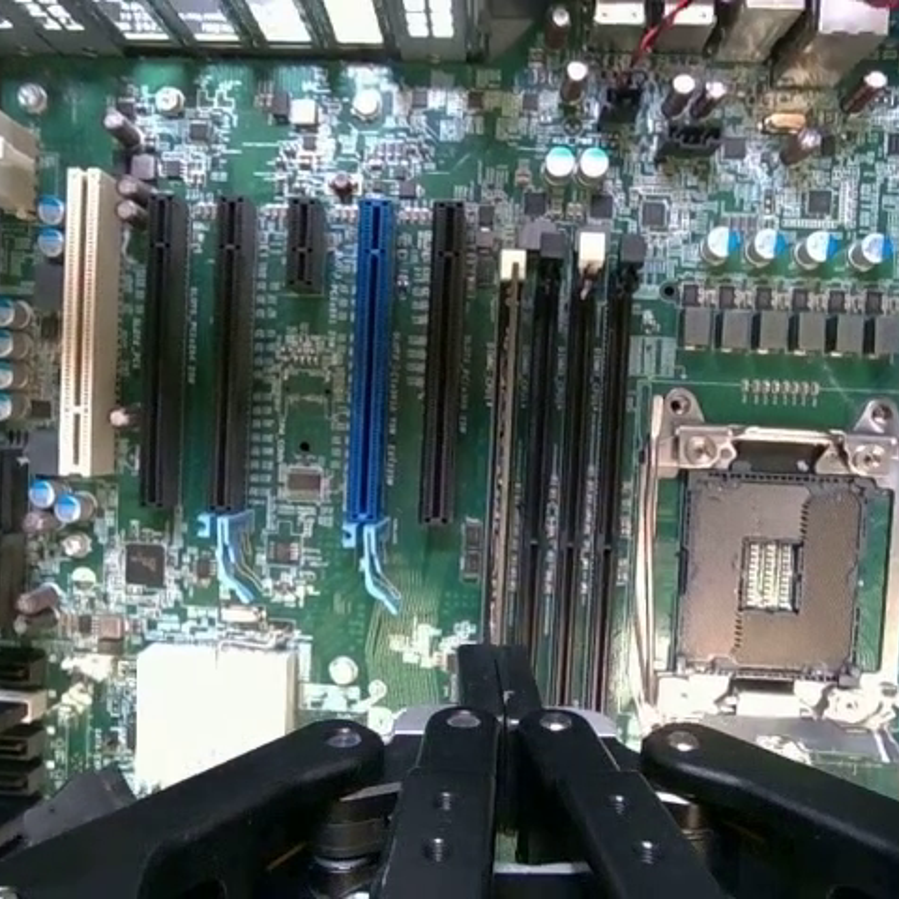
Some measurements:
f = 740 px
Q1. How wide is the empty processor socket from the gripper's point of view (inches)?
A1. 1.9

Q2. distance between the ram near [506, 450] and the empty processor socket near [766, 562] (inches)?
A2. 3.2

